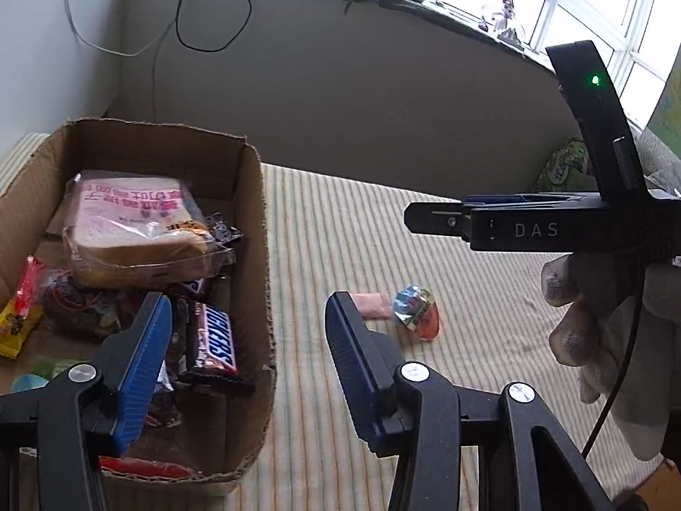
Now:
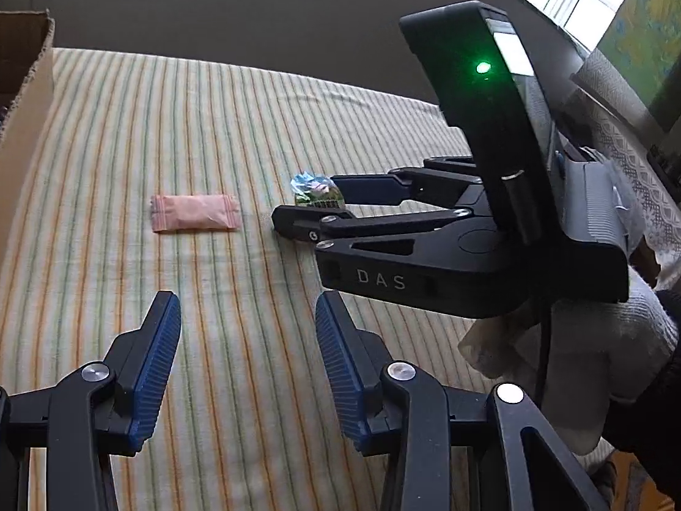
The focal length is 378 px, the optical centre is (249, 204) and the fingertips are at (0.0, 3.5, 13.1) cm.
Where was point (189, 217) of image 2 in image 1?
[361, 309]
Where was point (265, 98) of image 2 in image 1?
[393, 214]
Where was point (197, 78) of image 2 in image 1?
[343, 195]
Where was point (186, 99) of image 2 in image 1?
[340, 214]
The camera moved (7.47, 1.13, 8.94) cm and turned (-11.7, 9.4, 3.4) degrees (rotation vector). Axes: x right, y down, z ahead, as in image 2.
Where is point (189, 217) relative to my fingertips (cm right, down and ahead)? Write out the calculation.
Same point in image 1: (361, 309)
Lens distortion: too large to triangulate
Depth ≈ 20.1 cm
Right of the camera = (x − centre x) × depth ÷ focal length = (189 − 249) × 20.1 ÷ 378 = -3.2 cm
Down from the camera = (y − centre y) × depth ÷ focal length = (217 − 204) × 20.1 ÷ 378 = 0.7 cm
Offset = (right, down, depth) − fingertips = (-3.2, 0.7, 20.1) − (0.0, 3.5, 13.1) = (-3.2, -2.8, 7.0) cm
Would the fingertips close on that exact spot? no
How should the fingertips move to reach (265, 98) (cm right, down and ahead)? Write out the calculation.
Same point in image 1: (393, 214)
Lens distortion: too large to triangulate
Depth ≈ 30.4 cm
Right of the camera ≈ 1.3 cm
Down from the camera ≈ -8.7 cm
Offset = (right, down, depth) − fingertips = (1.3, -8.7, 30.4) − (0.0, 3.5, 13.1) = (1.3, -12.2, 17.3) cm
Would the fingertips close on that exact spot? no
